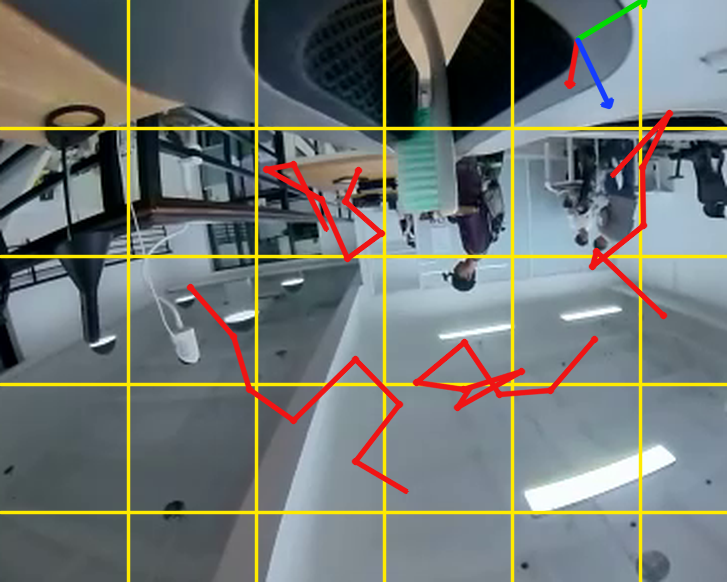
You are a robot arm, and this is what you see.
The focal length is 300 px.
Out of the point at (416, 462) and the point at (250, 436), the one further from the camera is the point at (250, 436).
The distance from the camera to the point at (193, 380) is 4.8 meters.
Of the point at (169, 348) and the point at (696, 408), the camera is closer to the point at (696, 408).
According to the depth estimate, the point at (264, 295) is 5.8 meters from the camera.
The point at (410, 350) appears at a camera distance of 5.2 meters.
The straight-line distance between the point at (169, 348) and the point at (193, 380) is 1.6 meters.
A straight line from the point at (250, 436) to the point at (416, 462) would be 1.9 meters long.
